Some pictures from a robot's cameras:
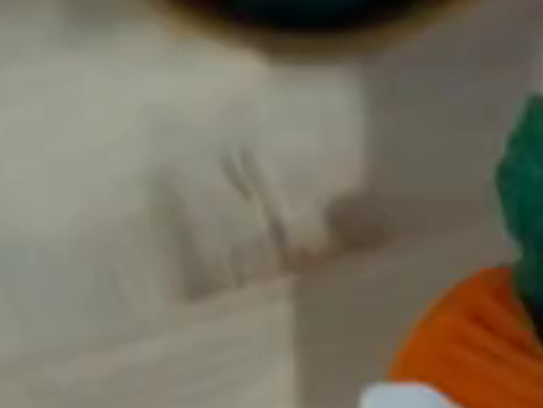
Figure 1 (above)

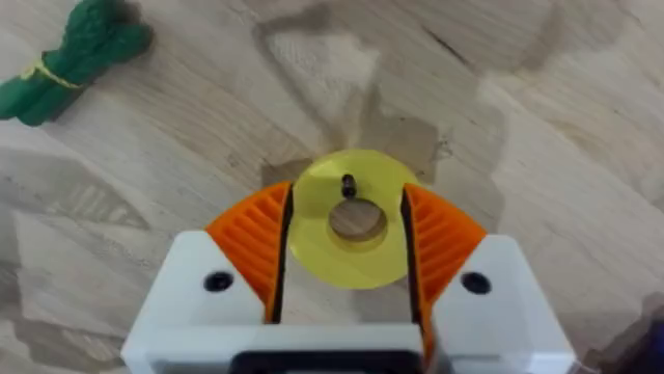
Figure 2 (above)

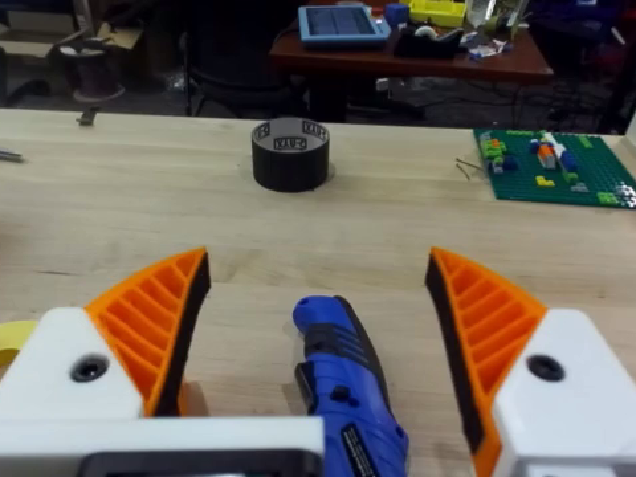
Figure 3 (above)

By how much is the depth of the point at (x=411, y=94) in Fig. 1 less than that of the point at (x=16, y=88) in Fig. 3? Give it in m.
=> 1.310 m
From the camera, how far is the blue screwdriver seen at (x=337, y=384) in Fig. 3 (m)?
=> 0.293 m
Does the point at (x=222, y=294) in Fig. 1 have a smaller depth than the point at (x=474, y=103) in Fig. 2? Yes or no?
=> no
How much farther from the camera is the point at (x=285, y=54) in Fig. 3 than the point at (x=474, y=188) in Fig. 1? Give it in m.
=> 0.884 m
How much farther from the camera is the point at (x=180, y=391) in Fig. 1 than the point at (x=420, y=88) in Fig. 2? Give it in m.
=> 0.114 m
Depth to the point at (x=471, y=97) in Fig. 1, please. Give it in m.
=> 0.329 m
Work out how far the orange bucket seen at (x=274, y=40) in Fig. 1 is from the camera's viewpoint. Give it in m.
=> 0.243 m
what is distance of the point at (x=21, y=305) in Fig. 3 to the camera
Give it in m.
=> 0.381 m
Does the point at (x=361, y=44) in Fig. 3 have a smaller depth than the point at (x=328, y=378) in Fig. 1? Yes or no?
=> no
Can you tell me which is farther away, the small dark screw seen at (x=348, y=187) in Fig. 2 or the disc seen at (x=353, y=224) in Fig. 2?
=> the disc
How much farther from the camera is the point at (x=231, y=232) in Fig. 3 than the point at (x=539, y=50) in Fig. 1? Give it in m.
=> 0.137 m
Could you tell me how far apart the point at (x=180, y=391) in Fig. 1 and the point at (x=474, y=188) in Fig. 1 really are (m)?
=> 0.126 m
